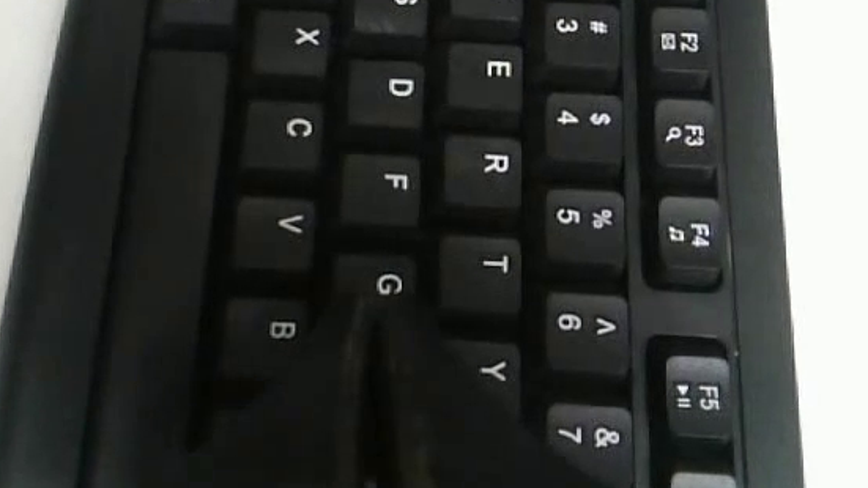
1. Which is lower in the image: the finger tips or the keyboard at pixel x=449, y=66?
the finger tips
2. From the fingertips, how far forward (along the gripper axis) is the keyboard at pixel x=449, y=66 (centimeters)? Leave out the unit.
4.7
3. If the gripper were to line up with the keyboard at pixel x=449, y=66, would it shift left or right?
right
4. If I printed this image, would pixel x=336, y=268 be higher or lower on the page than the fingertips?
higher
